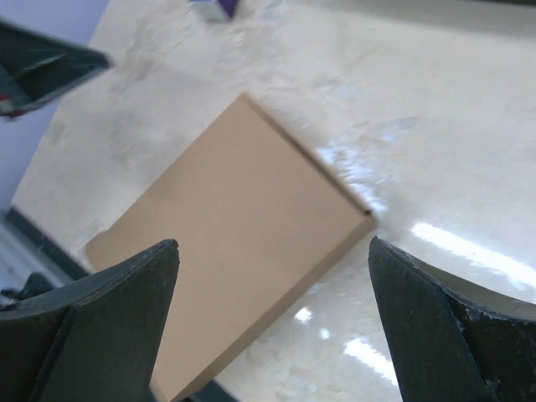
What's the lateral misalignment of the paper box at (261,221) relative to the jaws? In m, please. Round it. Return JSON. Positive means right. Answer: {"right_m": -0.01}
what's the forward distance to the paper box at (261,221) from the fingertips along the gripper's pointing direction
In m, please. Round it. Return JSON. Answer: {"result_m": 0.10}
